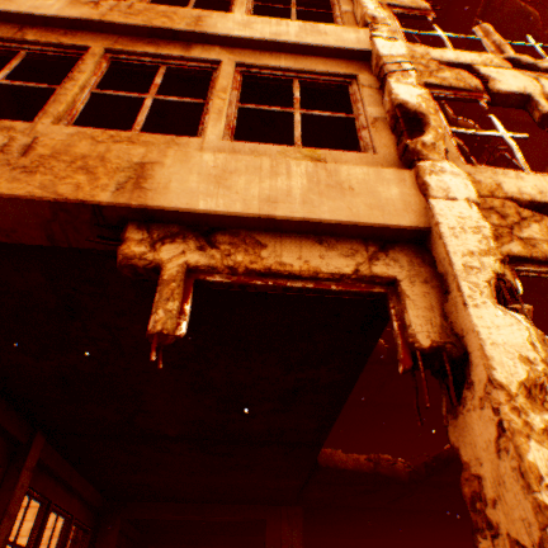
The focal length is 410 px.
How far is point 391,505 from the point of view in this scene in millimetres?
10453

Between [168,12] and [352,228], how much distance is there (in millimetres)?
3972

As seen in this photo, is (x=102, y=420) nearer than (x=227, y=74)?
No

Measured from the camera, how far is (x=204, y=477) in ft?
27.9

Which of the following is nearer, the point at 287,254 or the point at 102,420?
the point at 287,254

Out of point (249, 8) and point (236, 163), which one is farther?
point (249, 8)

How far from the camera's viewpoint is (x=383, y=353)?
10374 millimetres

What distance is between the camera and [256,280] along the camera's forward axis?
2593 millimetres

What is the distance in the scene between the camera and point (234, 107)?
13.1 ft

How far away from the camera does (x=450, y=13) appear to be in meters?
15.2

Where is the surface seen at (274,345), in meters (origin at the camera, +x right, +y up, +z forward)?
(0.01, -0.80, 4.45)

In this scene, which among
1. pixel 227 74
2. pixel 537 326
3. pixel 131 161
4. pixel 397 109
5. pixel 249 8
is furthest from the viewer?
pixel 537 326

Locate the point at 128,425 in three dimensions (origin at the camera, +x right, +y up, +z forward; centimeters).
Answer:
(-227, -239, 631)

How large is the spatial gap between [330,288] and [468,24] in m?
17.4

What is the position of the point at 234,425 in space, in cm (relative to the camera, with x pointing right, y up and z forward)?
(-62, -237, 625)

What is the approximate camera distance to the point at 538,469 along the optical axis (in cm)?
167

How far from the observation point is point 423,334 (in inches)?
92.6

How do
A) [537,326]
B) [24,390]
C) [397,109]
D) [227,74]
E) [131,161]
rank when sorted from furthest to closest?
[537,326] > [24,390] > [227,74] > [397,109] > [131,161]

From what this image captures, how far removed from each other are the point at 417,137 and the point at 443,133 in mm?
234

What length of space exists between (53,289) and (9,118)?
312 cm

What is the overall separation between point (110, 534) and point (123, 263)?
1000 centimetres

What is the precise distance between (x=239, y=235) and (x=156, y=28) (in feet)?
10.7

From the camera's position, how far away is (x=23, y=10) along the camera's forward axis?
460 centimetres
